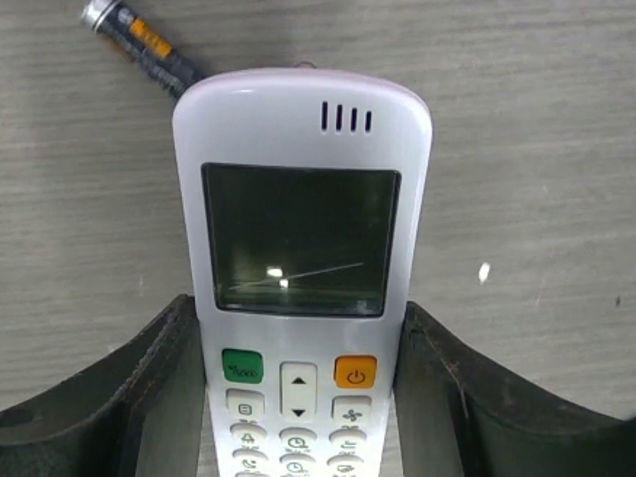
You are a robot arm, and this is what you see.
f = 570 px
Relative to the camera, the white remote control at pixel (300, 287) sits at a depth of 116 mm.
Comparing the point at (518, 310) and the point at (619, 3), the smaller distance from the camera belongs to the point at (619, 3).
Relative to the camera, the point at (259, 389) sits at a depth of 133 mm.
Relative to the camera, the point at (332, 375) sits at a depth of 130 mm.
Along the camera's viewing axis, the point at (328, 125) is 96 mm out.
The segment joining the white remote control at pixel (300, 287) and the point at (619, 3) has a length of 116 mm.
